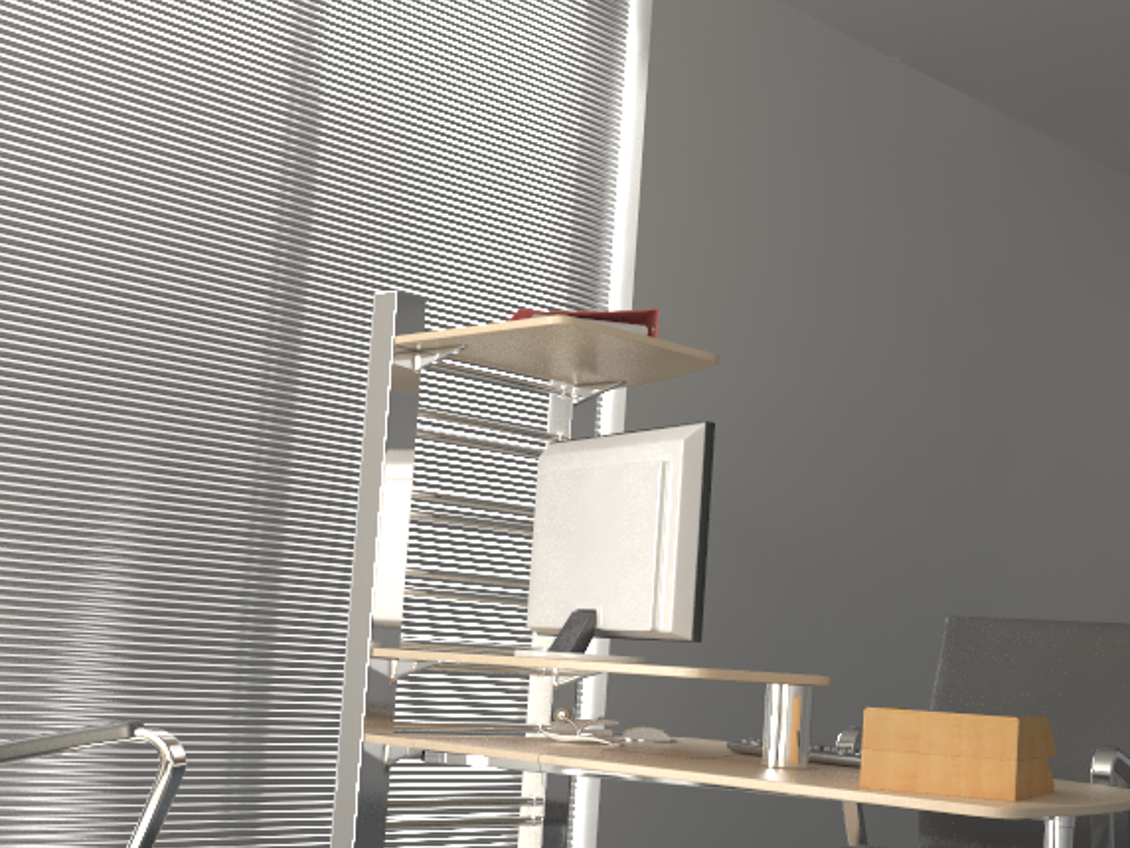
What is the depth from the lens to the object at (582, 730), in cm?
350.7
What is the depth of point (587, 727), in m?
3.376
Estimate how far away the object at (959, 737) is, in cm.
263.6
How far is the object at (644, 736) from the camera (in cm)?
366.3
